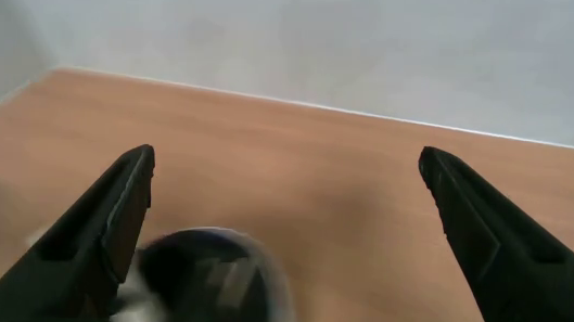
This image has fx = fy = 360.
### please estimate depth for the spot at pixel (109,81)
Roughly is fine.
962 millimetres

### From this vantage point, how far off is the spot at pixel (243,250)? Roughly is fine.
275 millimetres

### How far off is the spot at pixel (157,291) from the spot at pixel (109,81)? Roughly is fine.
866 millimetres

